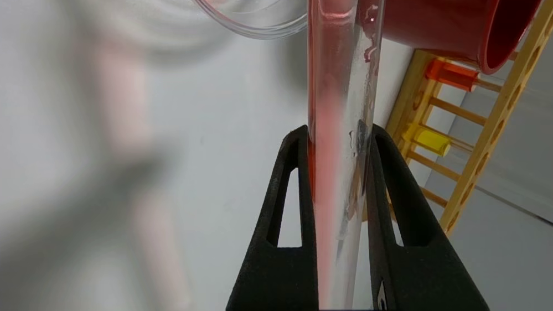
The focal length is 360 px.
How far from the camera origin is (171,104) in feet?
0.525

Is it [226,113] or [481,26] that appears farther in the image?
[226,113]

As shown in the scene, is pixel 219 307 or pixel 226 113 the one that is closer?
pixel 226 113

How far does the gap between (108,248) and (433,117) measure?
37.2cm

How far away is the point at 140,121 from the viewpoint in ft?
0.502

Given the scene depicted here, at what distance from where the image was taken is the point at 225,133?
0.628ft

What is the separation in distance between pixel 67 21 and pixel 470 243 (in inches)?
21.05

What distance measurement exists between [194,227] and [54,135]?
0.095 m

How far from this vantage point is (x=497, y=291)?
18.66 inches

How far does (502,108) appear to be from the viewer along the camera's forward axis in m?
0.260

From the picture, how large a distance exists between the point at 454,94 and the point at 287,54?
330mm

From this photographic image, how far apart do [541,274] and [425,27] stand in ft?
1.432

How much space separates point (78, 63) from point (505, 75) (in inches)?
19.01

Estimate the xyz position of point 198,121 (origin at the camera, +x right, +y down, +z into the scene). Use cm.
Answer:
(-3.7, -1.6, 17.5)

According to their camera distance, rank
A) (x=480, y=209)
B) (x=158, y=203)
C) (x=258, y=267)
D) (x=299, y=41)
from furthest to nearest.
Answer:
1. (x=480, y=209)
2. (x=299, y=41)
3. (x=158, y=203)
4. (x=258, y=267)

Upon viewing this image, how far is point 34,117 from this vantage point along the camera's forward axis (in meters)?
0.124

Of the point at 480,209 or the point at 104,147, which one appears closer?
the point at 104,147

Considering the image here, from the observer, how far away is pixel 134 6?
13.0 cm

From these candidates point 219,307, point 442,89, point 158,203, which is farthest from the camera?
point 442,89

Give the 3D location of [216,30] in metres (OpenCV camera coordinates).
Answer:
(-0.026, -0.055, 0.159)

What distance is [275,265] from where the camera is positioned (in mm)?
117

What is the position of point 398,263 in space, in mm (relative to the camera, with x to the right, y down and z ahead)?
(39, 34, 111)

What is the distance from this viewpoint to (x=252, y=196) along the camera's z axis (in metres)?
0.235
